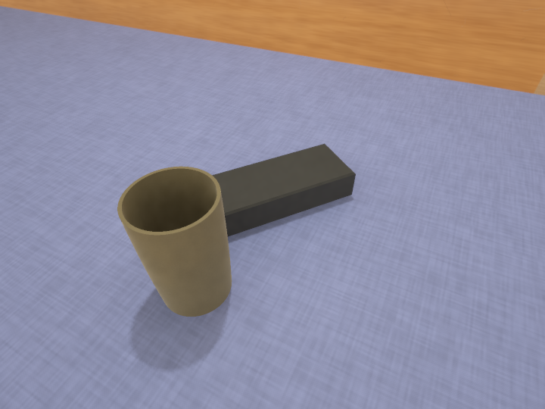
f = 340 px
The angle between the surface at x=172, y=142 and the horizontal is 0 deg.
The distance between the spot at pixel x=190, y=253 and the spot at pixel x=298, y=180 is 0.117 meters.
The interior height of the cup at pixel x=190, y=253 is 0.070 meters.
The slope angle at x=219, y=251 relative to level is 89 deg.
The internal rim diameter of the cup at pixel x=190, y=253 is 0.045 meters.
